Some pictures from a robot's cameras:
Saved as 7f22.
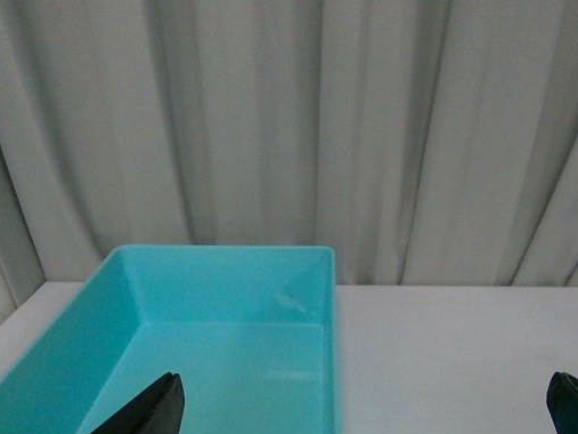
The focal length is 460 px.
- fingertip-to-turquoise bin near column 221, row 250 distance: 42.4 centimetres.
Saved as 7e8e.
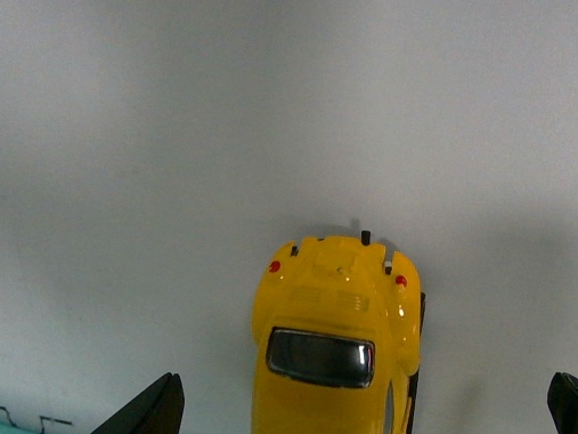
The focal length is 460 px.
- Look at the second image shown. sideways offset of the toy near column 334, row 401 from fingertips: 0.5 centimetres left.
